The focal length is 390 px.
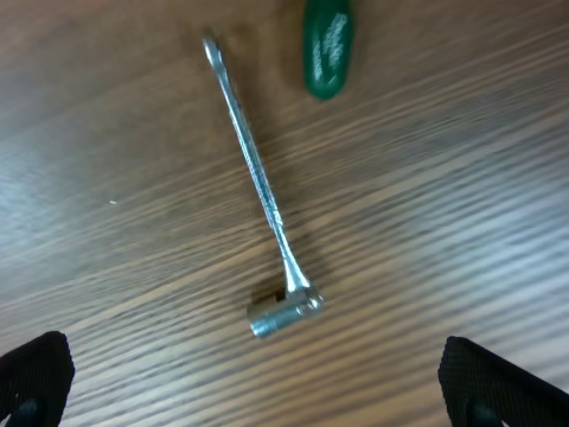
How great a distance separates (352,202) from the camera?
0.574ft

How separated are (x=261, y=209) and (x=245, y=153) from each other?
0.097ft

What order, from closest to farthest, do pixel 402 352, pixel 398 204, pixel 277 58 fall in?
pixel 277 58 → pixel 398 204 → pixel 402 352

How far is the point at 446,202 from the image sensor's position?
177 millimetres

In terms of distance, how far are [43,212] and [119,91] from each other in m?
0.067

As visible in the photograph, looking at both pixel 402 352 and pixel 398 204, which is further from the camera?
pixel 402 352

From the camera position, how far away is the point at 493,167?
0.571 ft

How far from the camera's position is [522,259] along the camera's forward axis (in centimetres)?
18.7

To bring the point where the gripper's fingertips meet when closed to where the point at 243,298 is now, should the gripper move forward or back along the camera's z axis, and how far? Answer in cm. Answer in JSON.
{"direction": "forward", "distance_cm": 9.1}

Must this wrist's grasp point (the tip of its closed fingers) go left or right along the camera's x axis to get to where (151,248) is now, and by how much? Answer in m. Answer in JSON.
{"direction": "left", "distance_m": 0.055}

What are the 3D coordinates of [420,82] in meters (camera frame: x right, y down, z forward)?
(0.056, -0.054, 0.162)

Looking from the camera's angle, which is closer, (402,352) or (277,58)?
(277,58)

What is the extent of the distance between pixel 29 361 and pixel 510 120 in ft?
0.617

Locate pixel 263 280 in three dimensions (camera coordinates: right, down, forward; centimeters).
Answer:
(-1.0, 3.2, 18.4)

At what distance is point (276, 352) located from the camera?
19.6 cm

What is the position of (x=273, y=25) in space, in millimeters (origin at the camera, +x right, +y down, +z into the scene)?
(-5, -75, 153)

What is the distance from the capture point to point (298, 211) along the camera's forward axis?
0.574 ft

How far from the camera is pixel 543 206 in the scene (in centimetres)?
18.0

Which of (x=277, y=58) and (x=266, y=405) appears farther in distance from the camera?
(x=266, y=405)

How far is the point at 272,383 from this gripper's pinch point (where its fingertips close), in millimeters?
119

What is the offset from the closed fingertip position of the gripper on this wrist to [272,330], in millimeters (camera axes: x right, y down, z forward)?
(2, 19, 81)

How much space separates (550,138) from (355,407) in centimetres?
15.9

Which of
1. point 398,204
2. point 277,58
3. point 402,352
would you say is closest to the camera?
point 277,58

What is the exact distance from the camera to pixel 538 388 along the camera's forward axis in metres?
0.070

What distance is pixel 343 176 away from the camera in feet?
0.562

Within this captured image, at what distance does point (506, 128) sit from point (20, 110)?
0.208m

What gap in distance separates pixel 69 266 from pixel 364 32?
16.8 centimetres
